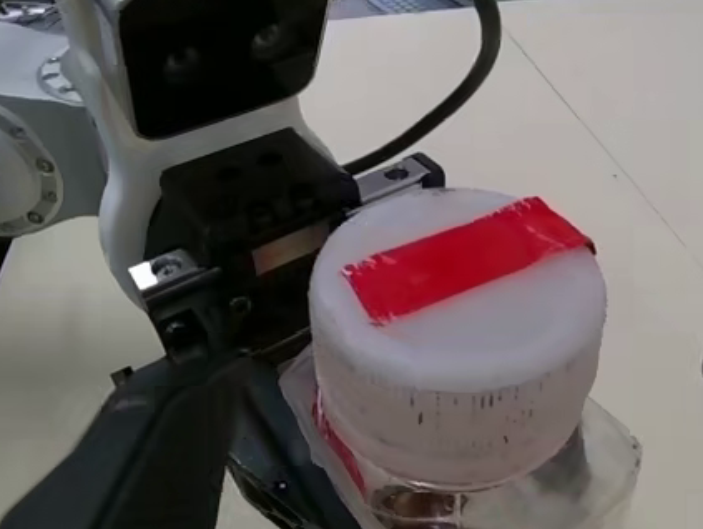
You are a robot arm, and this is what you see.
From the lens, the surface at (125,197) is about 15.4 centimetres away.
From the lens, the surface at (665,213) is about 38.3 centimetres away.
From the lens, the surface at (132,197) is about 15.4 centimetres away.
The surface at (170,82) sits 12.3 centimetres from the camera.
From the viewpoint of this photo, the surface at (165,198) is 15.1 centimetres away.
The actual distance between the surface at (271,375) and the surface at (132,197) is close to 5.2 centimetres.
